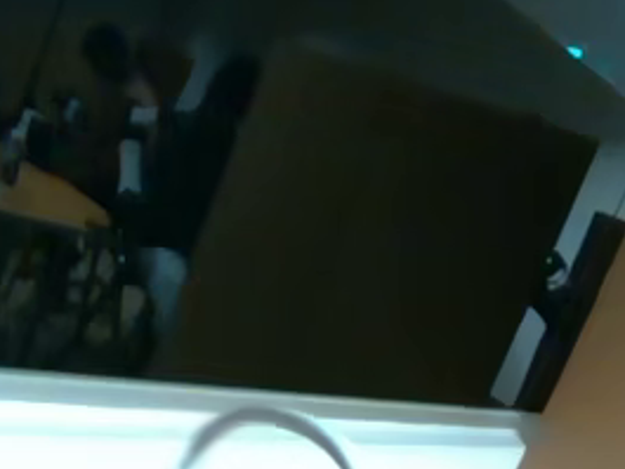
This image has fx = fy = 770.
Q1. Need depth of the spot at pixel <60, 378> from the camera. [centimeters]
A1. 59.3 centimeters

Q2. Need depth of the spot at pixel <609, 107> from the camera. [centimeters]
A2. 93.1 centimeters

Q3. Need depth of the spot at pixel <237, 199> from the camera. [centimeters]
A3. 65.1 centimeters

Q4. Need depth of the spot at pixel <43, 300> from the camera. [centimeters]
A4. 57.7 centimeters

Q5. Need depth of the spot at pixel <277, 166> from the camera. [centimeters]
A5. 66.3 centimeters

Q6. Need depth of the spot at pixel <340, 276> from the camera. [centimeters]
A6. 75.4 centimeters

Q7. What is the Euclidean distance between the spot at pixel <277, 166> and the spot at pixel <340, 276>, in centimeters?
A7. 14.6 centimeters

